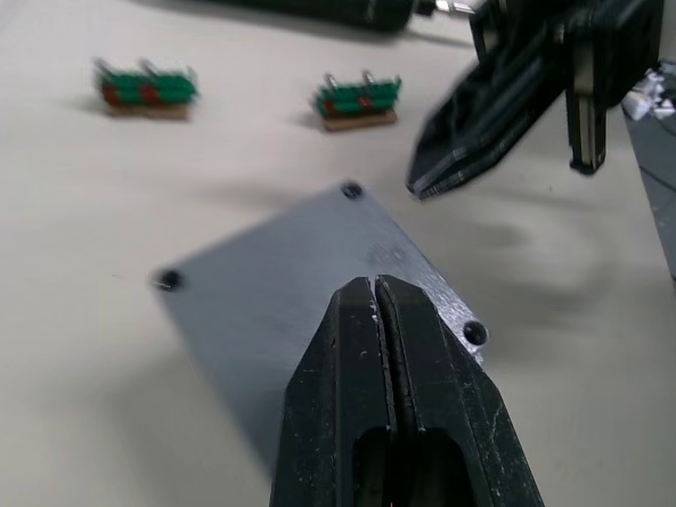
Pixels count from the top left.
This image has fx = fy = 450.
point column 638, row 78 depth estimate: 153 mm
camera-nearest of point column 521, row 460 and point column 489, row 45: point column 521, row 460
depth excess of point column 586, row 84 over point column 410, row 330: 75 mm
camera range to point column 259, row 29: 287 mm
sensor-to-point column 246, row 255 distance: 131 mm
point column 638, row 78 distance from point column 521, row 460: 152 mm
